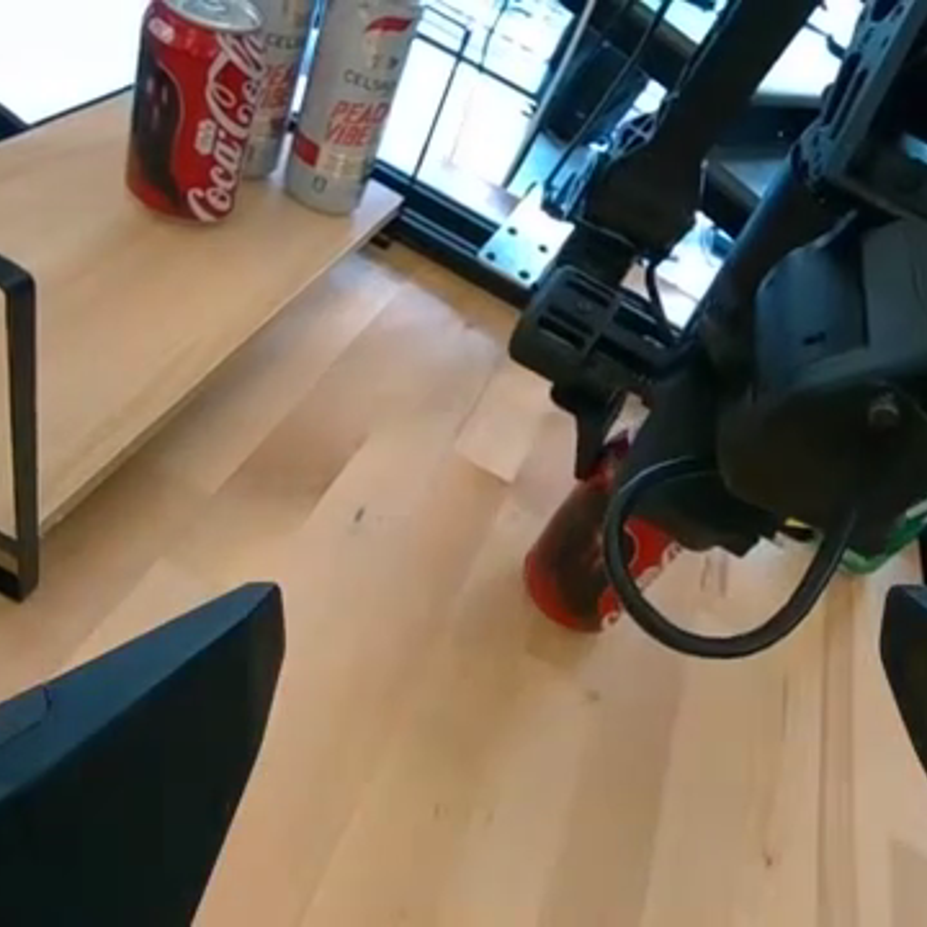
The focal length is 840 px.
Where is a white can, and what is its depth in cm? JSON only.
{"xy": [366, 37], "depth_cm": 49.8}
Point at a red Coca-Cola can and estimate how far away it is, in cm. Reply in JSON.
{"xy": [212, 47], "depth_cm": 43.8}
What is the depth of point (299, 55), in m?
0.523
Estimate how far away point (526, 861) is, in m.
0.381
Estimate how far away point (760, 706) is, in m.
0.501
